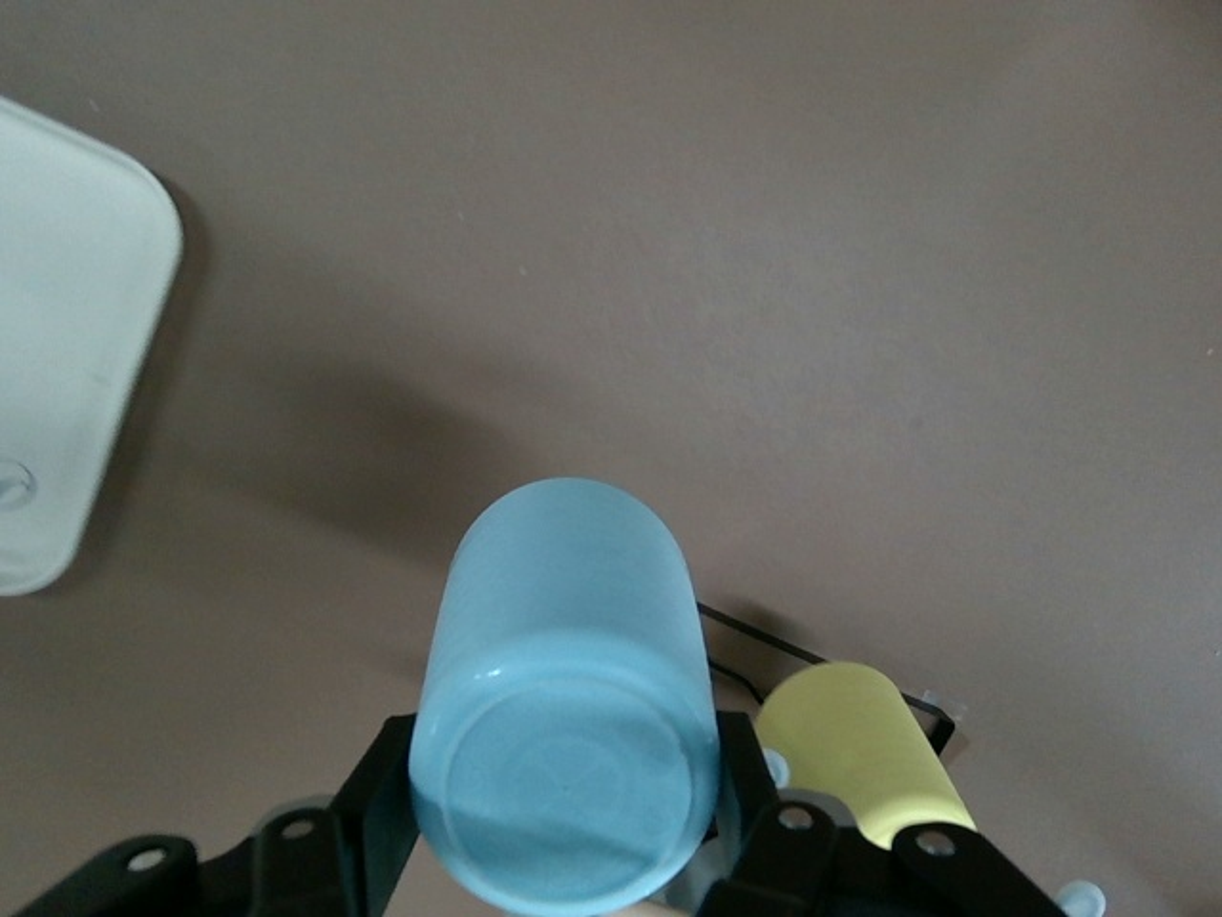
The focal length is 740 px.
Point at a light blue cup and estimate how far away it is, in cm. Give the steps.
Location: (562, 768)
Edge pixels: (426, 672), (715, 727)
Apparent size = sqrt((715 - 426)**2 + (727 - 672)**2) = 294 px
Actual size ~ 5.3 cm
Depth = focal length * actual size / apparent size = 740 * 5.3 / 294 = 13.3 cm
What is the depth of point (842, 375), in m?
0.39
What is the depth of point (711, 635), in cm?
41.7
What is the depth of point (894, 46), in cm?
36.1
